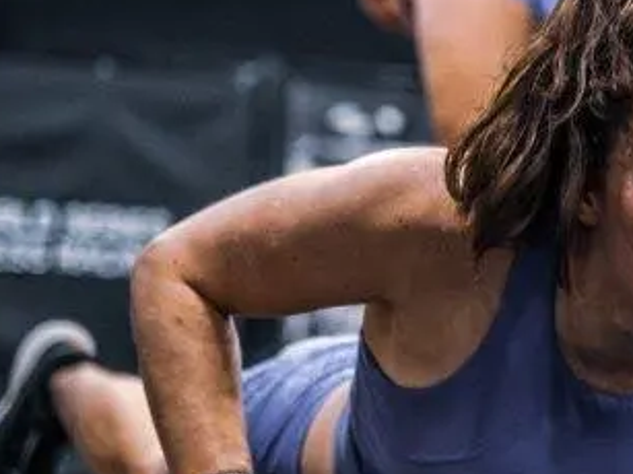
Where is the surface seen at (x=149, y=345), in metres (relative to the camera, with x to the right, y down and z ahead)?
(-0.14, 0.09, 1.74)

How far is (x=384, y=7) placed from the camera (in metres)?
2.61

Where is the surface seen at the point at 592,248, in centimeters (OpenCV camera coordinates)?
(21, 1, 160)

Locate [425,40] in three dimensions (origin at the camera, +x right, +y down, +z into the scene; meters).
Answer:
(0.13, -0.23, 2.43)

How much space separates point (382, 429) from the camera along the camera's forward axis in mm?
1782

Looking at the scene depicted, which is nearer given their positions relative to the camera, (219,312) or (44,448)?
(219,312)

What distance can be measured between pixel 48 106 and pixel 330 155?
64 cm

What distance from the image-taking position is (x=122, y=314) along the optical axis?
15.3 feet

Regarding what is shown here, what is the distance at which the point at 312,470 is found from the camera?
2.01 meters

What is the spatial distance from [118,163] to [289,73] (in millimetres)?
496

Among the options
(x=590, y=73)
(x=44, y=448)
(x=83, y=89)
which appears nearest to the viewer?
(x=590, y=73)

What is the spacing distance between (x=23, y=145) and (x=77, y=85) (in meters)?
0.20

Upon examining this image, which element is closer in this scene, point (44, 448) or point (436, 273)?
point (436, 273)

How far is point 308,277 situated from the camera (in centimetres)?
167

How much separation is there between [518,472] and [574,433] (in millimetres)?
56

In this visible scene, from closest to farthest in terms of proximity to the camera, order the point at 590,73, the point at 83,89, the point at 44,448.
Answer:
the point at 590,73 → the point at 44,448 → the point at 83,89

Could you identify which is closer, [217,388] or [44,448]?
[217,388]

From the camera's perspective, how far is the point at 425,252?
1.64 m

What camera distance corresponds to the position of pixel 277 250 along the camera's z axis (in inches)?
65.4

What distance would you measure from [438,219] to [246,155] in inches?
126

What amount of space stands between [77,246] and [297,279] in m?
3.05

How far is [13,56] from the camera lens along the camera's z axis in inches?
187

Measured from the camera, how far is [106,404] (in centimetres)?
247
